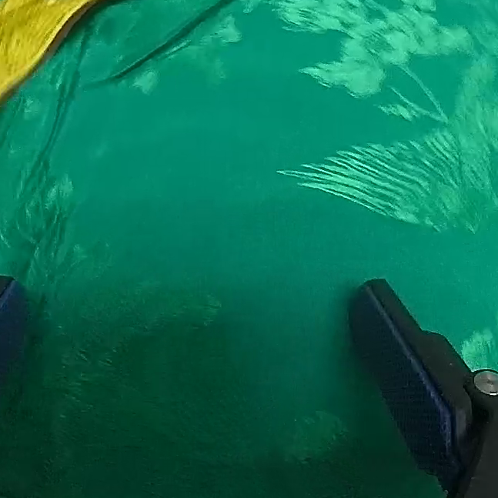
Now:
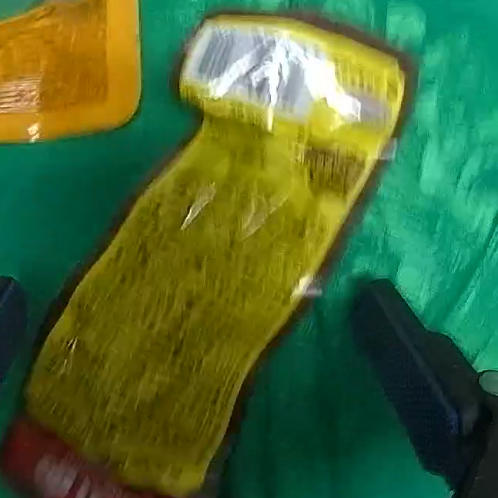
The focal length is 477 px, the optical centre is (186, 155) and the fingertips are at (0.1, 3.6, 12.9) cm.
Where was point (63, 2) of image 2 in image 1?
out of view
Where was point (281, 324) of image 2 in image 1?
[59, 35]
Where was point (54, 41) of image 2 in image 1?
out of view
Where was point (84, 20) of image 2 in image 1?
out of view
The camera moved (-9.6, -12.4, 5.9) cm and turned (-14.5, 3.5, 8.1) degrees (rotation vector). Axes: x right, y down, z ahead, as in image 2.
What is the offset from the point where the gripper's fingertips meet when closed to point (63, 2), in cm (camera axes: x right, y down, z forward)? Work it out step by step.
Match in image 1: out of view, so can't triangulate
Estimated depth ≈ 14.5 cm
Right of the camera ≈ -4.0 cm
Down from the camera ≈ -4.9 cm
From the fingertips = (right, down, depth) - fingertips = (-4.0, -4.9, 14.5) - (0.1, 3.6, 12.9) = (-4.1, -8.5, 1.6) cm
If I closed now, would that point be between the fingertips? no
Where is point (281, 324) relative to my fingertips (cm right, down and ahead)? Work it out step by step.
Match in image 1: (59, 35)
Lens distortion: noticeable, but triangulation still works here
Corrected for the turn = (59, 35) rotated by (14.5, -3.5, -8.1) degrees = (-14, -84)
Disparity in y = -84 - 324 = -408 px
Pixels from centre = -84 - 155 = -239 px
Depth = (focal length * move down - pixels from centre * move ahead) / disparity = (477 * (-12.4) - (-239) * 5.9) / (-408) = (-5914.8 - (-1410.1)) / (-408) = -4504.7 / (-408) = 11.0 cm
Right of the camera ≈ 2.3 cm
Down from the camera ≈ 4.1 cm
From the fingertips = (right, down, depth) - fingertips = (2.3, 4.1, 11.0) - (0.1, 3.6, 12.9) = (2.2, 0.5, -1.9) cm
If I closed now, would that point be between the fingertips? maybe
